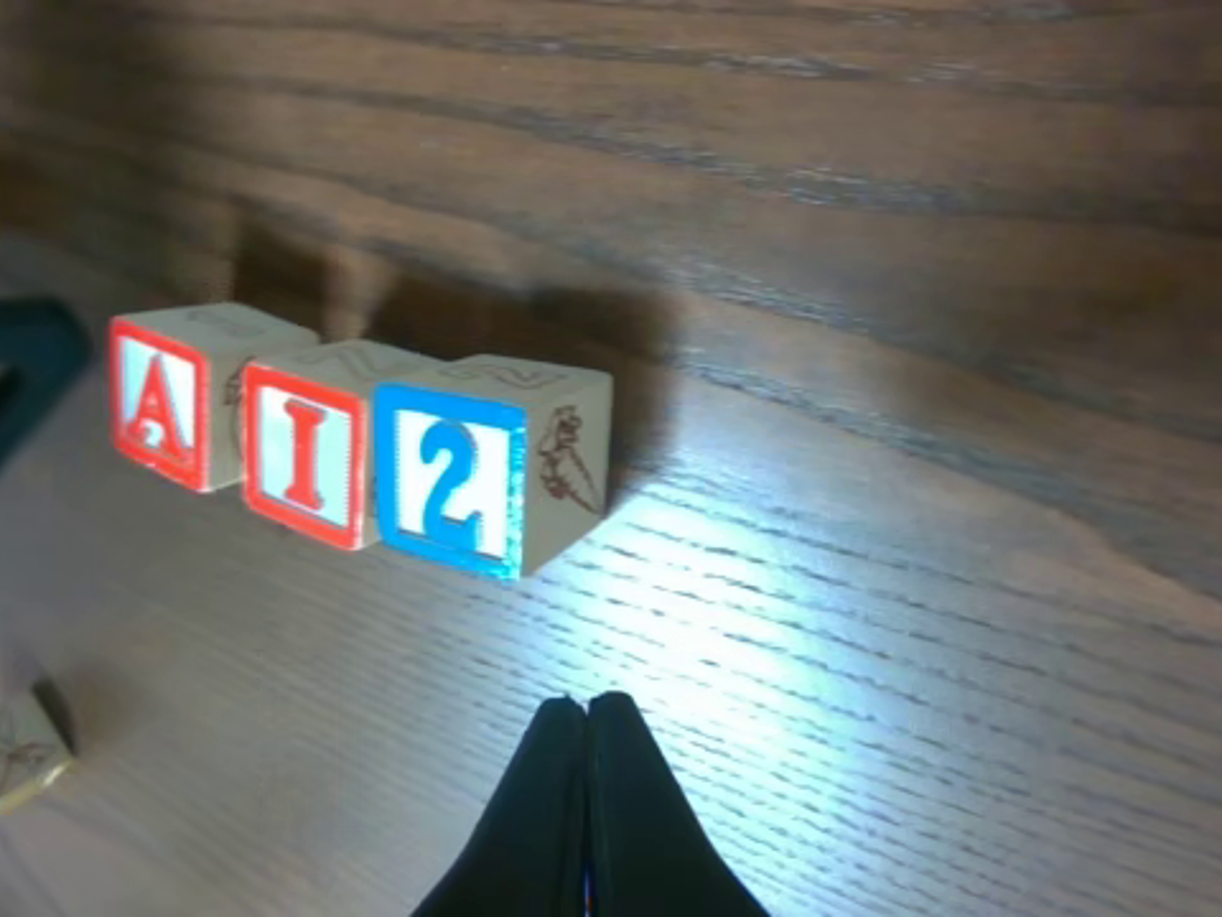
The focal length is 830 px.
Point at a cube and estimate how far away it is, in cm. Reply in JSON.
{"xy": [490, 421], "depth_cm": 12.6}
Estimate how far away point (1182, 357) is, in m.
0.107
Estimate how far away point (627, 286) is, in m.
0.142
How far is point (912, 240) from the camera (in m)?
0.119
